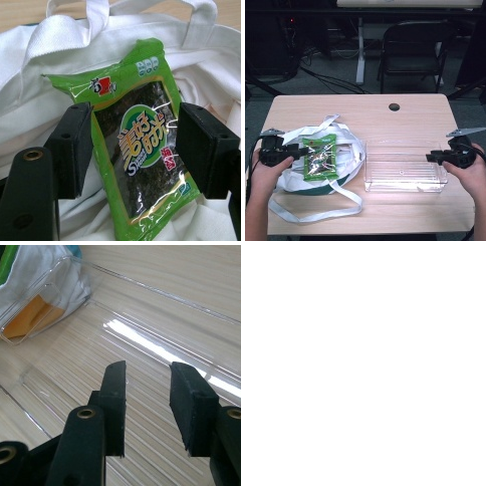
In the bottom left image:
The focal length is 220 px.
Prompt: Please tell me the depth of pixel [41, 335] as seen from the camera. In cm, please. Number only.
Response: 32.0

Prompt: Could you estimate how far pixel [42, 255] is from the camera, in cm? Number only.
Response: 25.2

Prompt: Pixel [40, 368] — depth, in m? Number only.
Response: 0.294

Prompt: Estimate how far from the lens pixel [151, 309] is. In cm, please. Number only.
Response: 28.7

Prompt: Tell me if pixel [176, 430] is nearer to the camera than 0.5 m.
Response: yes

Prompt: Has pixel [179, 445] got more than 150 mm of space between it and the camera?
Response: yes

